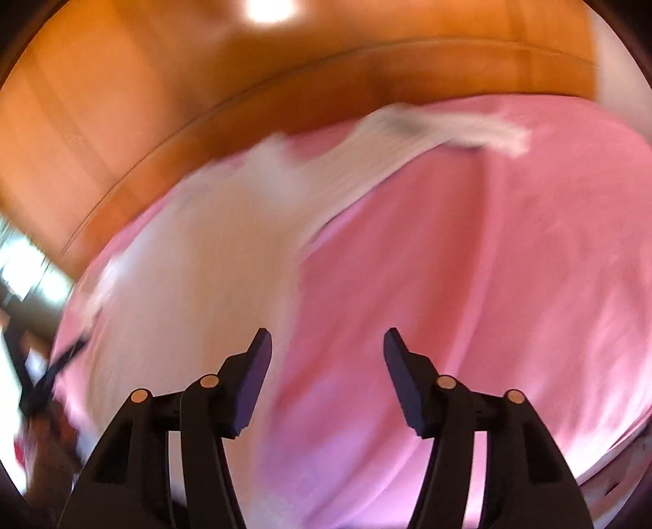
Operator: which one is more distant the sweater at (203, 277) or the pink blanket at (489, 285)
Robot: sweater
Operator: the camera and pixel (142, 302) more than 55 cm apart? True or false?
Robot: False
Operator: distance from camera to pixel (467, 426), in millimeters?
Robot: 49
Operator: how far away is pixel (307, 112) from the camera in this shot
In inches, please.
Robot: 17.6
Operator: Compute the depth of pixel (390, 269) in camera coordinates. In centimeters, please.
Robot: 18.9
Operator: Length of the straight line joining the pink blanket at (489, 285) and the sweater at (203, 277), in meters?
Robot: 0.279
